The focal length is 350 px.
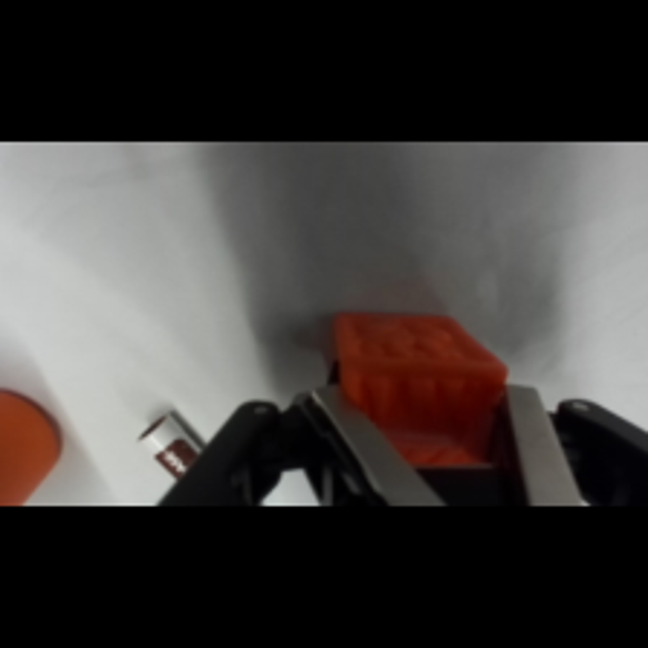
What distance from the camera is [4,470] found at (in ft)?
0.496

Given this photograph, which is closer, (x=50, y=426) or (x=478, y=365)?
(x=478, y=365)

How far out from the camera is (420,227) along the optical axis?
5.78 inches

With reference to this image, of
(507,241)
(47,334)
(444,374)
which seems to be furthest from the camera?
(47,334)

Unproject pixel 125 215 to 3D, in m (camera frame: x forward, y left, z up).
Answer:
(0.150, 0.085, 0.048)

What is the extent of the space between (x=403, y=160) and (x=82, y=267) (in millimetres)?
147

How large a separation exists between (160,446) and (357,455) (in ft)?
0.404

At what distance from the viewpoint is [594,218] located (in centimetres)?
14.3

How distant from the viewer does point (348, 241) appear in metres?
0.150

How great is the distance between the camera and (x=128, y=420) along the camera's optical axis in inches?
7.17

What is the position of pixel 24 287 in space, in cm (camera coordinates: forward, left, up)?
(16.2, 13.9, 1.9)

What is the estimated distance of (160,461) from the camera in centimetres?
16.9

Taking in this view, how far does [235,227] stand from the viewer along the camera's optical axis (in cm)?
15.0

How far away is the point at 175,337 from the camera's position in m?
0.166

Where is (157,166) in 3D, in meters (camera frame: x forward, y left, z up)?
(0.143, 0.069, 0.067)

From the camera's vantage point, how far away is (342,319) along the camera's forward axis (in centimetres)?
15.0

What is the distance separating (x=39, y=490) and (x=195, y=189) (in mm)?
193

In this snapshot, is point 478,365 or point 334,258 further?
point 334,258

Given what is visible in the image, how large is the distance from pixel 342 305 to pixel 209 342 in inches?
2.59

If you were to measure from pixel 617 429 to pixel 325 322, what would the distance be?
0.108m

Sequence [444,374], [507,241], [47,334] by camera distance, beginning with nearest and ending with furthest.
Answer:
[444,374] → [507,241] → [47,334]

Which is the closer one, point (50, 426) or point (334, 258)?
point (334, 258)

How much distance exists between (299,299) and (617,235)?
13.6 centimetres
